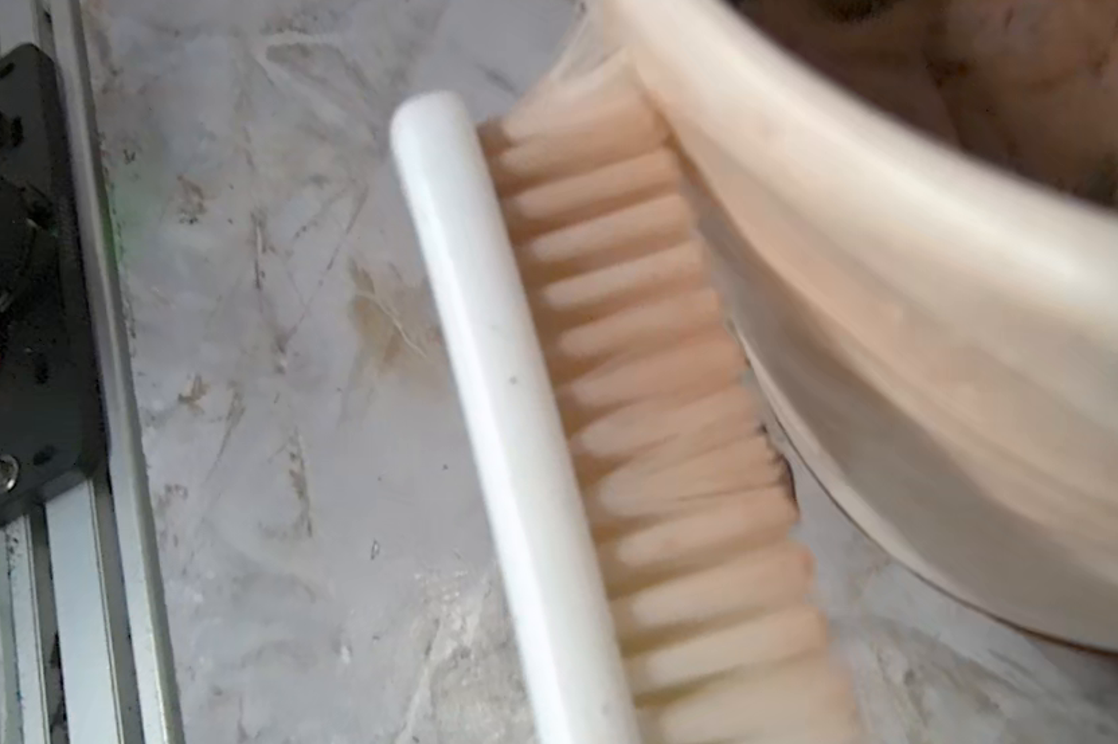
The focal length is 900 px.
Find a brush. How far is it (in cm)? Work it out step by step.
Pixel: (694, 712)
Opposite edges: (527, 693), (829, 649)
Apparent size = √((829 − 527)² + (693 − 649)²) = 305 px
Actual size ≈ 3.1 cm
Depth = focal length × actual size ÷ apparent size = 900 × 3.1 ÷ 305 = 9.1 cm
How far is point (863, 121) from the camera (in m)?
0.07
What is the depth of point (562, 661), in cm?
8.3
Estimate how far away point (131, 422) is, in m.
0.33
